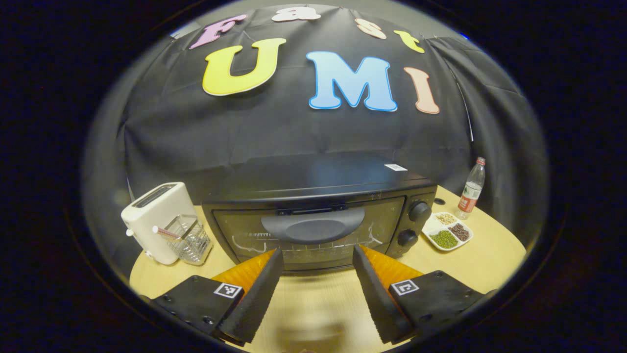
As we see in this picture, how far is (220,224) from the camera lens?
0.632ft

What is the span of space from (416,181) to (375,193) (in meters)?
0.09

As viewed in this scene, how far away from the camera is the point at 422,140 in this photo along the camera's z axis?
2.032ft

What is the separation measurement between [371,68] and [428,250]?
0.81 meters

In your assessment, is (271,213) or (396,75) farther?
(396,75)

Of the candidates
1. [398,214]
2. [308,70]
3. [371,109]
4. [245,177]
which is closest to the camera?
[398,214]

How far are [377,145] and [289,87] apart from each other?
1.452 feet

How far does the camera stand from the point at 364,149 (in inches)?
23.78

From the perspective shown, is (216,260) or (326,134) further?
(326,134)

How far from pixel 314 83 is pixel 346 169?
0.46 m

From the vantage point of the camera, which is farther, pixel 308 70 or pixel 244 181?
pixel 308 70

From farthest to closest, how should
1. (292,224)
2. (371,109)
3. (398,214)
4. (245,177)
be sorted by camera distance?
(371,109)
(245,177)
(398,214)
(292,224)

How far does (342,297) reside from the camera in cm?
21.4

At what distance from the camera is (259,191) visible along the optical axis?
204 mm

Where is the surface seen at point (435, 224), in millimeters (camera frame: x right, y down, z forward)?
(370, 153, 353)

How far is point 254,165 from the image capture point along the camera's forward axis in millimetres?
344

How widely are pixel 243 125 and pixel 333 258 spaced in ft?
1.79

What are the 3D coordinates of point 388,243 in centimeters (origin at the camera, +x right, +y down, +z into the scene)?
(14.3, 13.8, 25.1)

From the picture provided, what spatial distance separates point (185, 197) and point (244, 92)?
1.495 feet

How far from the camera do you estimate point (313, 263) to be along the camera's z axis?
247mm

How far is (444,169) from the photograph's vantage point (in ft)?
2.18

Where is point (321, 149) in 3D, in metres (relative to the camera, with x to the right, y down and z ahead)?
(0.028, -0.130, 0.584)

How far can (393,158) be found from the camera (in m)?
0.63
